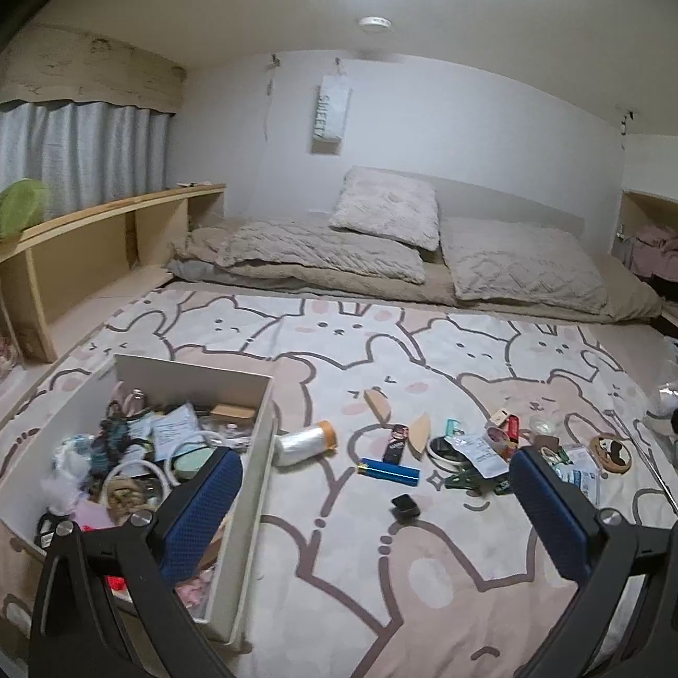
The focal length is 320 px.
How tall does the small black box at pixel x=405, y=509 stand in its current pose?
22mm
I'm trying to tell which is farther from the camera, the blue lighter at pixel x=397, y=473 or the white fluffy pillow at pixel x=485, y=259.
the white fluffy pillow
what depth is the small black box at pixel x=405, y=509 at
345mm
